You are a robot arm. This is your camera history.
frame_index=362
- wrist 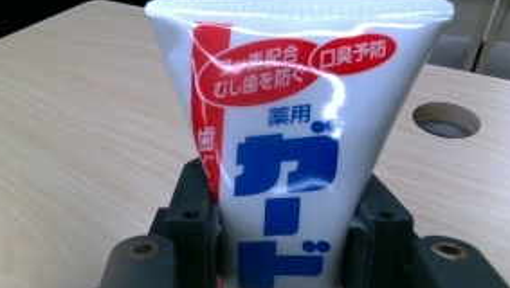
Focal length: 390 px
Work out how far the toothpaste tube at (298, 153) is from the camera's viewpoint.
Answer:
7.9 cm
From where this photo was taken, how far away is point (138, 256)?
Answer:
6.6 cm
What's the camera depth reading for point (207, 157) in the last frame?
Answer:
8.2 cm
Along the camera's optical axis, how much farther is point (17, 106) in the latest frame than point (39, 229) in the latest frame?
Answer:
12.8 cm
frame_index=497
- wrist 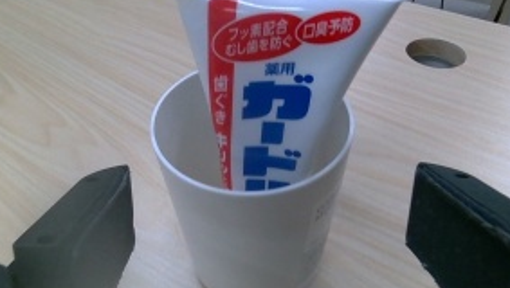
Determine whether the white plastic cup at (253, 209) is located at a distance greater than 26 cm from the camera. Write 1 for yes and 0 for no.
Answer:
0
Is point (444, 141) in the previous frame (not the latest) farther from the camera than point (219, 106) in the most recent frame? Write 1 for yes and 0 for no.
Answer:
1
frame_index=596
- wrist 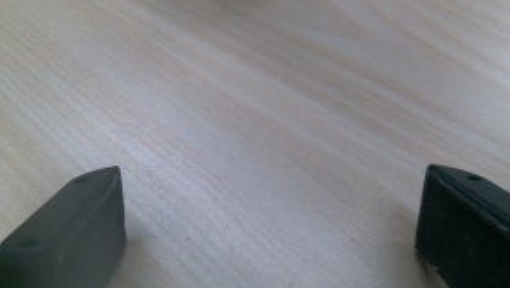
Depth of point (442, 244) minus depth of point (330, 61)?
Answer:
-5.8 cm
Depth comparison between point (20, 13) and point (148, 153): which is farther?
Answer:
point (20, 13)
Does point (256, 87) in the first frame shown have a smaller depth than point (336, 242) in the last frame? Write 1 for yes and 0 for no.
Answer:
1
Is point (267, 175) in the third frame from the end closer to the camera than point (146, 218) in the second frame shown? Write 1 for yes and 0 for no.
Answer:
1
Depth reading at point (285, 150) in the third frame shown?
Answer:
12.1 cm
